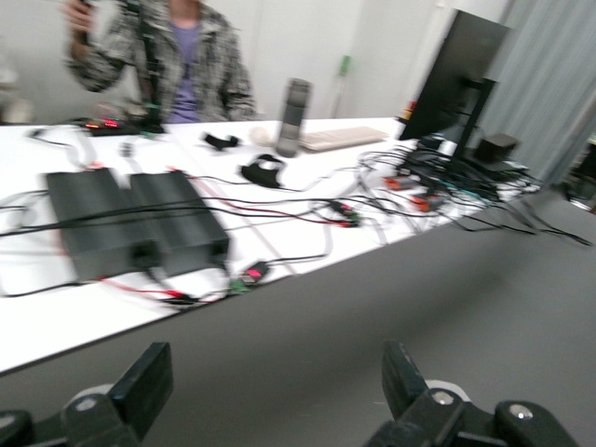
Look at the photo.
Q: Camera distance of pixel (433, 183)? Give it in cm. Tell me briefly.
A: The depth of pixel (433, 183) is 103.0 centimeters.
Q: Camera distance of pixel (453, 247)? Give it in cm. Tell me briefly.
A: The depth of pixel (453, 247) is 84.3 centimeters.
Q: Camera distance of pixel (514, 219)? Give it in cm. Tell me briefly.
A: The depth of pixel (514, 219) is 104.2 centimeters.
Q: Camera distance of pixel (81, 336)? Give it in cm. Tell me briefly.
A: The depth of pixel (81, 336) is 46.7 centimeters.
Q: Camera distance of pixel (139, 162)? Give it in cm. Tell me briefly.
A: The depth of pixel (139, 162) is 85.8 centimeters.
